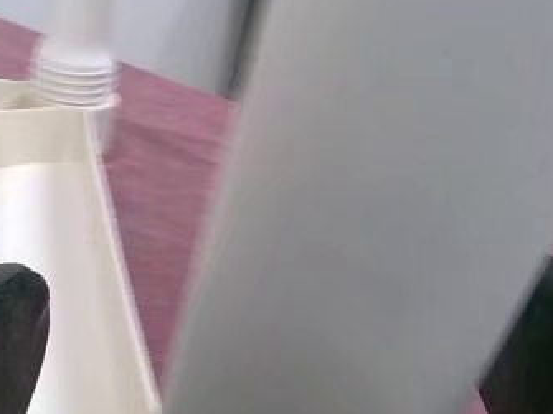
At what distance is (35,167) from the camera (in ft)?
1.175

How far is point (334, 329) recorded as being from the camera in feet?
0.216

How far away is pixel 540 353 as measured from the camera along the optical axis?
8.2cm

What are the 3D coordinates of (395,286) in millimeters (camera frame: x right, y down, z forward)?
(11, 7, 64)

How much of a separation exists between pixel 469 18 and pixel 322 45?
12 millimetres

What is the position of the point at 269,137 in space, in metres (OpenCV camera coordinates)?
(-0.001, -0.006, 0.063)

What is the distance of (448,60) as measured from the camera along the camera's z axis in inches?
2.20

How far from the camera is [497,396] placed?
0.090 m

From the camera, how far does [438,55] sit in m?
0.056

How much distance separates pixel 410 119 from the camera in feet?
0.189

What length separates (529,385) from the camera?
84mm

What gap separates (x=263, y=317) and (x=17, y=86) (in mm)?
332

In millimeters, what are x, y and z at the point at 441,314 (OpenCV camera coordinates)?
(15, 10, 65)

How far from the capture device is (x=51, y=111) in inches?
13.58

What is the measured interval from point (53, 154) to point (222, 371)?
31.7 centimetres
